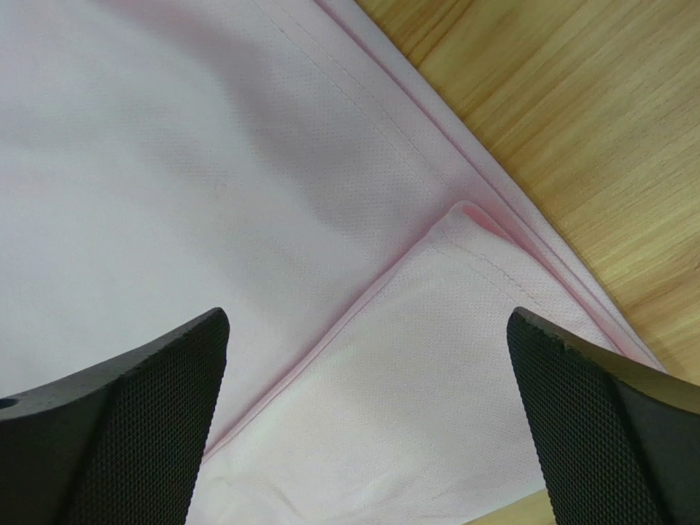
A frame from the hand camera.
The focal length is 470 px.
The distance between the lens and point (582, 222) is 0.170 m.
Relative to the camera, point (488, 92) sits at a depth of 0.161 m.
Seen from the camera, point (491, 41) lies at a depth of 0.154 m.
The Euclidean distance from point (448, 302) to point (582, 222) measures 0.062 m.
From where the picture was taken, point (478, 360) is about 0.208 m away.
Point (362, 246) is at a depth of 0.200 m.
